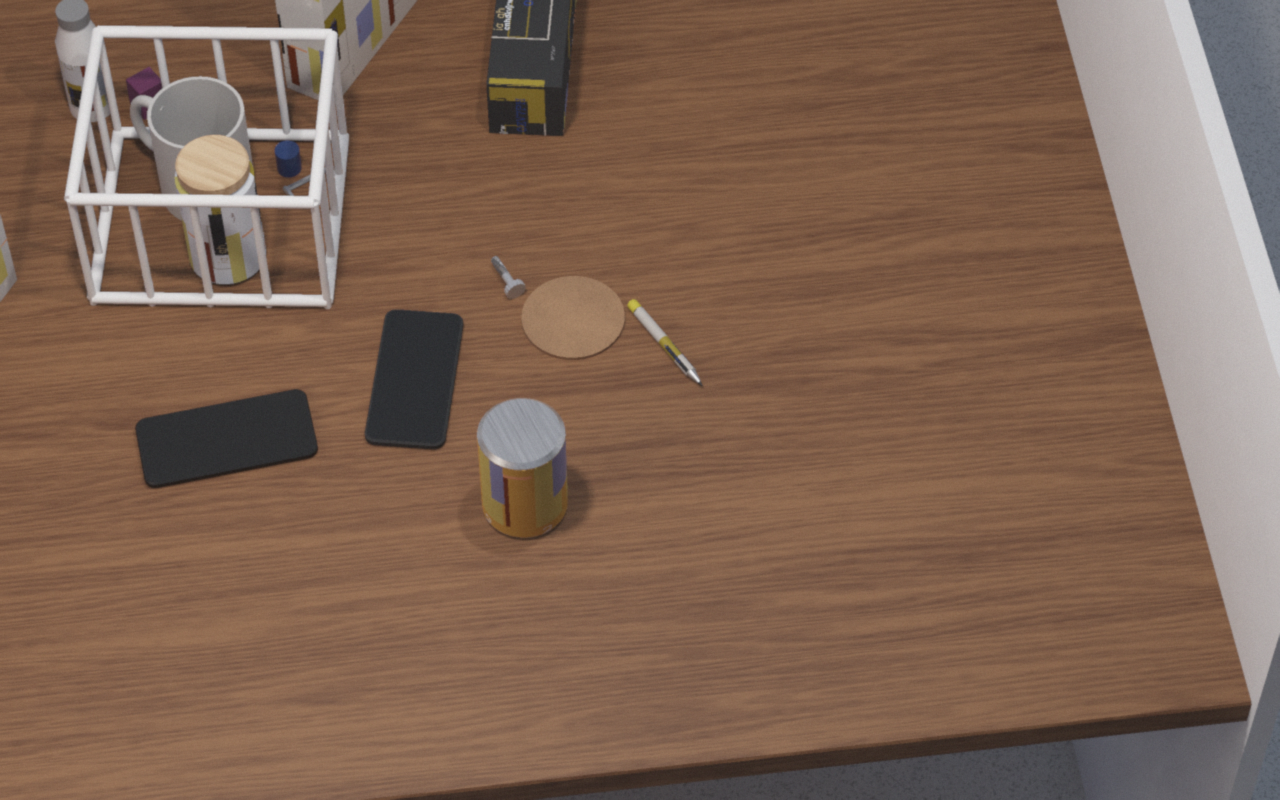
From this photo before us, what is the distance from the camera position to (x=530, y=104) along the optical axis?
294.1 centimetres

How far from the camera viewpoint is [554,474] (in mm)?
2646

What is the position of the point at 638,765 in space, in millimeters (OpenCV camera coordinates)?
(-1, 298, 2574)

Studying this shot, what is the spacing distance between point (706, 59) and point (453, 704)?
751 mm

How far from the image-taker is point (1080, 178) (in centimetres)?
294.4

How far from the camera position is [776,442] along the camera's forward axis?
2765mm

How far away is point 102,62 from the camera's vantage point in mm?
2886

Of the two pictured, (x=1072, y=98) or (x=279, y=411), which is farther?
(x=1072, y=98)

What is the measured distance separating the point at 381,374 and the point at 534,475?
23.8cm

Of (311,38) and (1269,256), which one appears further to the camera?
(1269,256)

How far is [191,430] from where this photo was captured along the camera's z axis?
2.764 m

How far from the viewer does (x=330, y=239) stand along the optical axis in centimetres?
285.2

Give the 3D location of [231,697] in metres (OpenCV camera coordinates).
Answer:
(-0.339, 0.247, 2.613)

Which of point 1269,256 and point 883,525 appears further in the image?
point 1269,256

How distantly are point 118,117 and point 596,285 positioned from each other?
1.587ft

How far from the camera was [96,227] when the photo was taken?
2847mm

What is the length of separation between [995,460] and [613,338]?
1.178 feet
